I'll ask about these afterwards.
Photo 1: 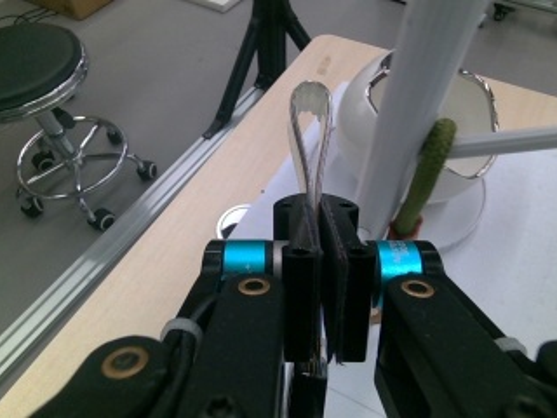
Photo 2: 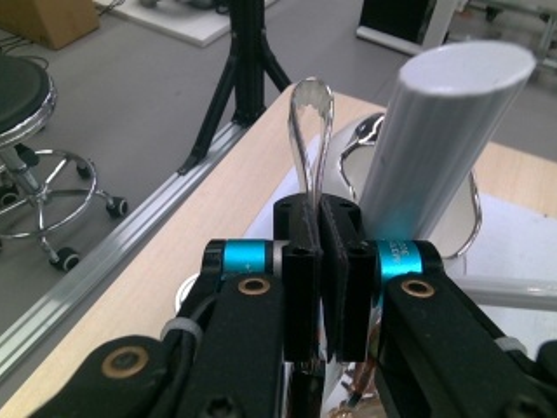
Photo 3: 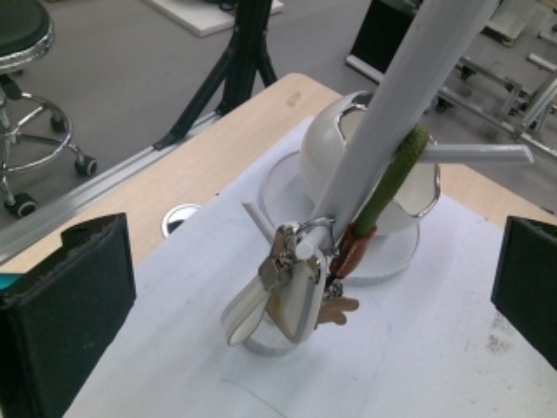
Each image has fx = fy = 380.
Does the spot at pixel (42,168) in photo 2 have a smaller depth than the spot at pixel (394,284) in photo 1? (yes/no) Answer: no
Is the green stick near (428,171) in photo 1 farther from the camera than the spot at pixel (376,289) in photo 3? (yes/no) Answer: no
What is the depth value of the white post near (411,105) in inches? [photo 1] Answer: 4.9 in
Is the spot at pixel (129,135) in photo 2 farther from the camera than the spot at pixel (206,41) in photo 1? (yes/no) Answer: no
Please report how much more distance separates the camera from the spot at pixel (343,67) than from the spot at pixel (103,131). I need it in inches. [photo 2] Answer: 13.9 in
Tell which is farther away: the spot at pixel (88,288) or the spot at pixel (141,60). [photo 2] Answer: the spot at pixel (141,60)
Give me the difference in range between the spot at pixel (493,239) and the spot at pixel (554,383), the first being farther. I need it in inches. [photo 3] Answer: 4.0 in
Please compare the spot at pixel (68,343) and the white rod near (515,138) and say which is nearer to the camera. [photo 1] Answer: the white rod near (515,138)
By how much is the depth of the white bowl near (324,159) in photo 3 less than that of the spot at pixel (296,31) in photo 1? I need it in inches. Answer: 37.2 in
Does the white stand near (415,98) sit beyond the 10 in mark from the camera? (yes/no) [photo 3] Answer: no
